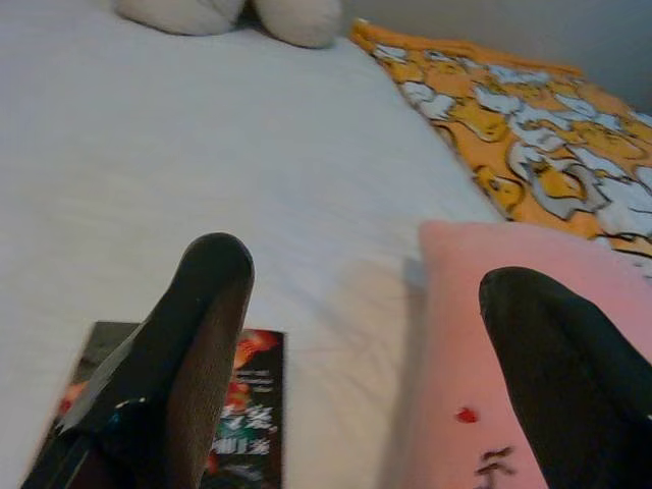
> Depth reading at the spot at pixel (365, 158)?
617 mm
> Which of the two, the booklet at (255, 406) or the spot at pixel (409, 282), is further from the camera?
The spot at pixel (409, 282)
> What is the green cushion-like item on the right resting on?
It's pink, not green, and rests on a white sheet.
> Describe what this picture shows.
Two dark gripper fingers reach over a white sheet with a dark printed book, a pink cushion-like item and an orange patterned cloth on it.
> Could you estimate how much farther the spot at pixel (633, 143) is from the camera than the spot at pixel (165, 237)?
469 mm
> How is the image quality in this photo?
The photo is somewhat dim, soft and grainy.
